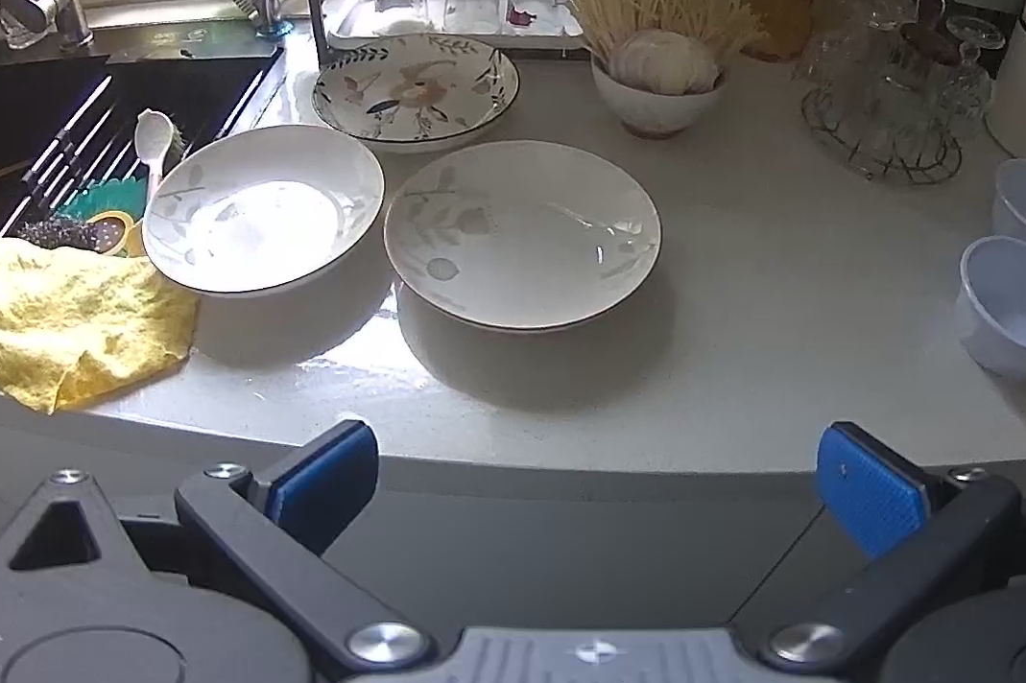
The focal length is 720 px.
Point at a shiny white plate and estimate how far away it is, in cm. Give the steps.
Position in the image: (507, 234)
Endpoints: (385, 236), (660, 236)
Apparent size = 660 − 385 = 275 px
Physical size ≈ 18.5 cm
Depth = focal length × physical size ÷ apparent size = 720 × 18.5 ÷ 275 = 48.4 cm
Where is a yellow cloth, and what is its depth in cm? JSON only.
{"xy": [59, 329], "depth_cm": 40.4}
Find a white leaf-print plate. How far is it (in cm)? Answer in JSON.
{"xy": [417, 91], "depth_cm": 63.6}
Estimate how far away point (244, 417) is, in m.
0.39
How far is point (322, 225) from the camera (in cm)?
51.0
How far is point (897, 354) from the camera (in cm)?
47.6
